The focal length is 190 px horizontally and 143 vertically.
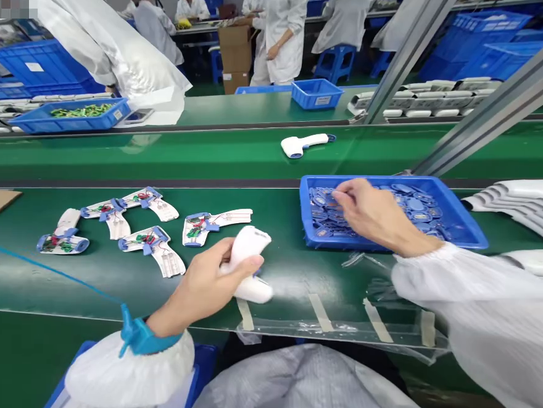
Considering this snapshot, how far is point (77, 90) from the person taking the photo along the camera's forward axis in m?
1.420

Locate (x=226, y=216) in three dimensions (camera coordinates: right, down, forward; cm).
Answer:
(-9.6, 3.5, 39.0)

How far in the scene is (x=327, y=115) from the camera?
806 mm

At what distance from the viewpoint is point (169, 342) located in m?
0.174

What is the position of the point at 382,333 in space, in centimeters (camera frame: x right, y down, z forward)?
(15.0, 23.8, 28.5)

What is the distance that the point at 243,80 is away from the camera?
7.851ft

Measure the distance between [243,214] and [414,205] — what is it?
0.309 m

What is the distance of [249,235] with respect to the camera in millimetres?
235

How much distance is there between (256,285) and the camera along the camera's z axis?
272 millimetres

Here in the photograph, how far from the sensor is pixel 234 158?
1184mm

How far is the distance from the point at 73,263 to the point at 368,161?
0.968 m

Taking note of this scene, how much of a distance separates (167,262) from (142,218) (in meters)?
0.158

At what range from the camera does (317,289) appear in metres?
0.320

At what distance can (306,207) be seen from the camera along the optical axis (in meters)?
0.348

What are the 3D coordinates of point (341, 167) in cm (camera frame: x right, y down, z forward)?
(28.3, -20.3, 86.3)
